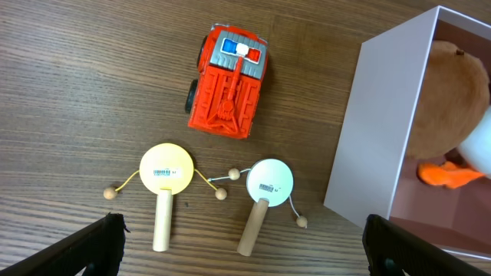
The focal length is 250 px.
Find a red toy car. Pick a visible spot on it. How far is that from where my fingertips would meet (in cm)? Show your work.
Where the fingertips would meet: pixel (243, 226), depth: about 9.5 cm
Red toy car: pixel (232, 57), depth: about 18.6 cm
Forward = object depth - fingertip depth = 18.6 - 9.5 = 9.1 cm
Right of the fingertips: about -0.9 cm
Down from the fingertips: about -9.4 cm
Straight-line distance = sqrt(forward^2 + right^2 + down^2) = sqrt(9.1^2 + (-0.9)^2 + (-9.4)^2) = 13.1 cm
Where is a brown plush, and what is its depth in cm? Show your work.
Pixel: (454, 95)
Edge pixels: (440, 155), (465, 53)
Size in the image = sqrt((465 - 440)^2 + (155 - 53)^2) = 105 px
Actual size: about 9.1 cm
Distance from the camera = focal length * actual size / size in the image = 250 * 9.1 / 105 = 21.7 cm
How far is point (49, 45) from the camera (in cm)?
22.1
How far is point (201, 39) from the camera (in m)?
0.25
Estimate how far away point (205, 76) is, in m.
0.18
